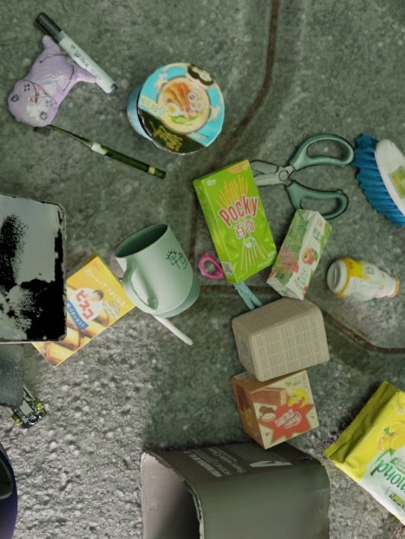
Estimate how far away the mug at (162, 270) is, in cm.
105.7
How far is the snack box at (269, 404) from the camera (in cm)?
117.4
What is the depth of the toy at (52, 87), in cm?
99.3
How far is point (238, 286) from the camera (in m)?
1.15
